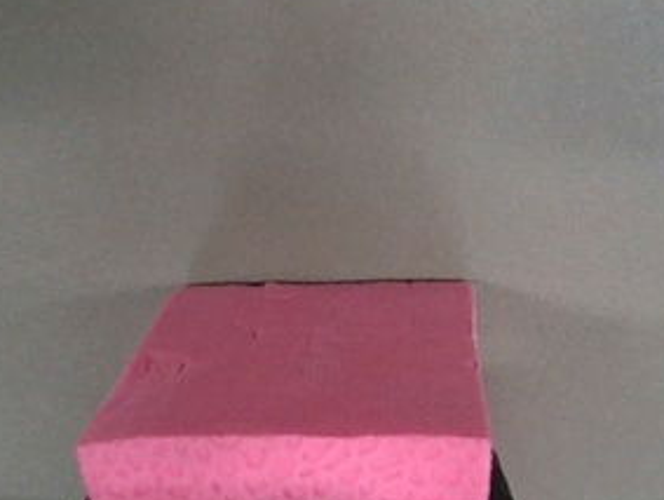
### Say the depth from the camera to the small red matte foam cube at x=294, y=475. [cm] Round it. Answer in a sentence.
From the lens, the small red matte foam cube at x=294, y=475 is about 13 cm away.

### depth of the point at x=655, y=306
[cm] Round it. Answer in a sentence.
The distance from the camera to the point at x=655, y=306 is 18 cm.

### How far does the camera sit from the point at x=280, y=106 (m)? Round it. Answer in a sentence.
From the viewpoint of this photo, the point at x=280, y=106 is 0.17 m away.

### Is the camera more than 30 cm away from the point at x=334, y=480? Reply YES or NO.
NO

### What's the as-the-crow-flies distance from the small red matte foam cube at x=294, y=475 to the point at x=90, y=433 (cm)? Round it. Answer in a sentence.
The real-world distance between the small red matte foam cube at x=294, y=475 and the point at x=90, y=433 is approximately 3 cm.

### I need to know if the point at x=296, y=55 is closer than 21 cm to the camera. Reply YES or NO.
YES

